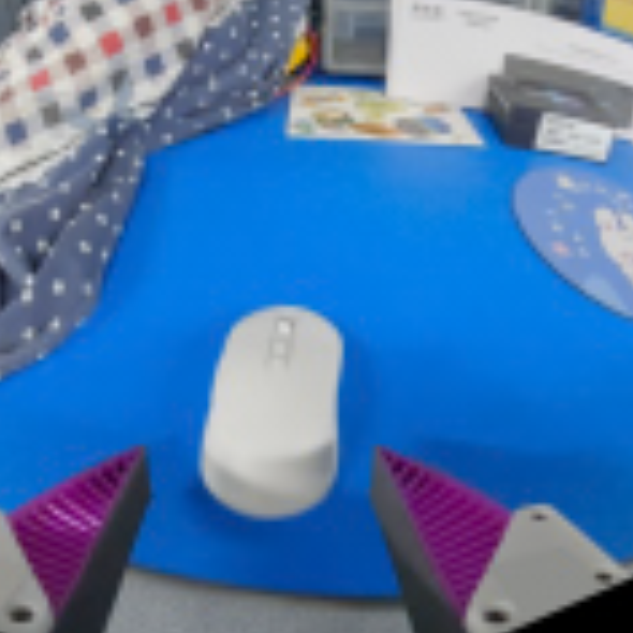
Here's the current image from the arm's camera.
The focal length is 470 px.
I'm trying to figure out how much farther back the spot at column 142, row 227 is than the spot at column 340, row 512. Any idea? About 134 millimeters further away.
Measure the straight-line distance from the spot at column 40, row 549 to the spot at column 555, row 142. roughly 544 millimeters
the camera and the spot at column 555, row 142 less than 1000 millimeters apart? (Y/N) Y.
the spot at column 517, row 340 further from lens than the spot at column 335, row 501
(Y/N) Y.
